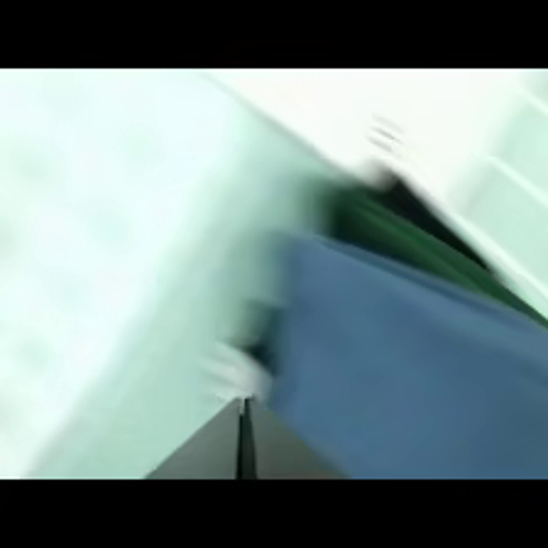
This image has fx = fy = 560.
Compute the norm of the vector from the point at (414, 258) to the point at (209, 91).
Options: 0.151 meters | 0.101 meters | 0.339 meters | 0.226 meters
Answer: 0.226 meters
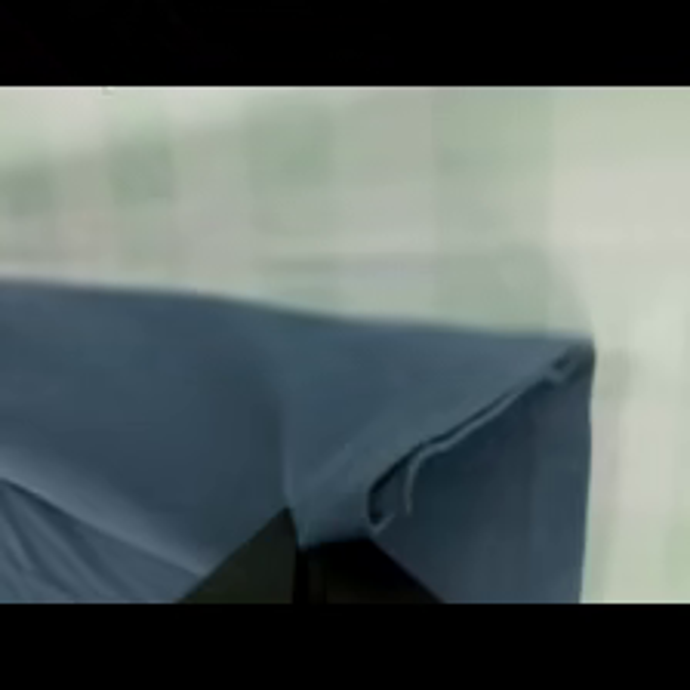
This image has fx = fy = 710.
Compute the norm of the vector from the point at (620, 571) to the point at (642, 445).
Options: 0.049 meters | 0.035 meters
Answer: 0.049 meters
